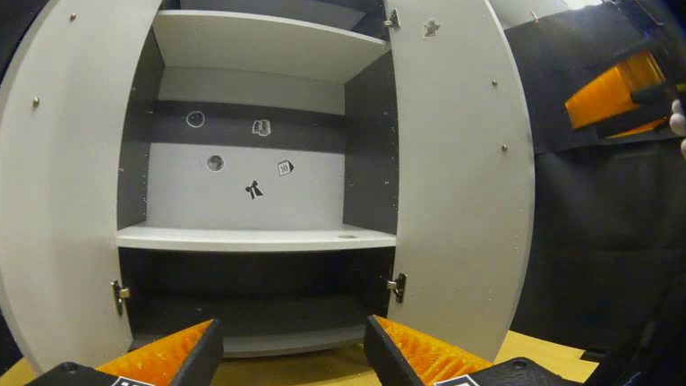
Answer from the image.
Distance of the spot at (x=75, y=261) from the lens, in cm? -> Its depth is about 17.9 centimeters.
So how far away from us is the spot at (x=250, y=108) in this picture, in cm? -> Close to 65.3 centimeters.
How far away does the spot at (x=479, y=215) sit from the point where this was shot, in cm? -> It's 35.2 centimeters away.
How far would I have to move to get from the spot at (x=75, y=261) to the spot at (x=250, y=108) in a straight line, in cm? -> They're about 57.1 centimeters apart.
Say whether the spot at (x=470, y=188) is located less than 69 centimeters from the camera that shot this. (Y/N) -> Y
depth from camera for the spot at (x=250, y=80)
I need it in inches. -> Close to 25.7 inches.
